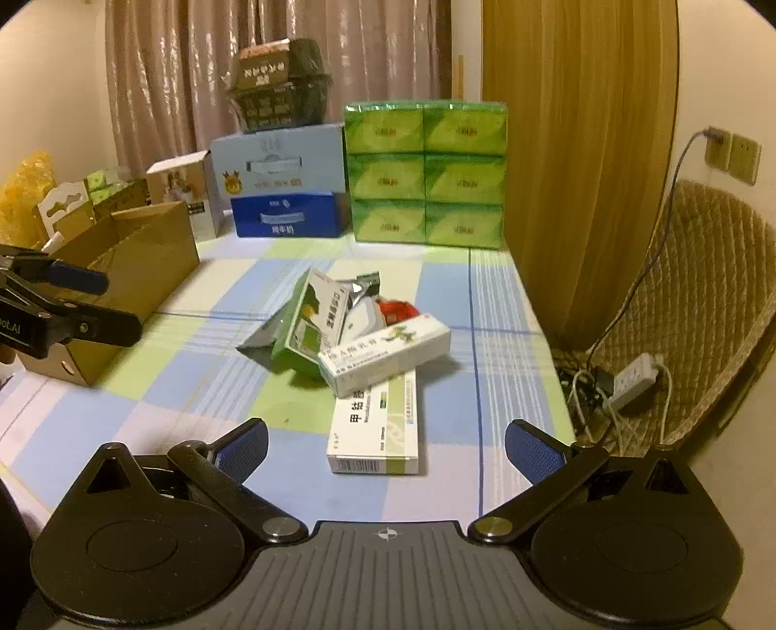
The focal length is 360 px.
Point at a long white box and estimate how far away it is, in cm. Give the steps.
Pixel: (376, 427)
Edge pixels: (330, 428), (418, 422)
Apparent span = sqrt((418 - 330)^2 + (428 - 422)^2) = 88 px
Actual span ≈ 7.4 cm
Distance from the camera = focal length * actual span / apparent span = 360 * 7.4 / 88 = 30.3 cm
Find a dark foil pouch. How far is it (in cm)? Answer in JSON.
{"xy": [260, 344], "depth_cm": 38.2}
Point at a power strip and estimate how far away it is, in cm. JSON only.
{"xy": [631, 383], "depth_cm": 63.6}
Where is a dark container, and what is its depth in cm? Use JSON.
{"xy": [279, 87], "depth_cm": 50.1}
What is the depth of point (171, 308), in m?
0.504
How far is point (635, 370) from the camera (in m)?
0.644
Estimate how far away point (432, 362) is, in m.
0.396
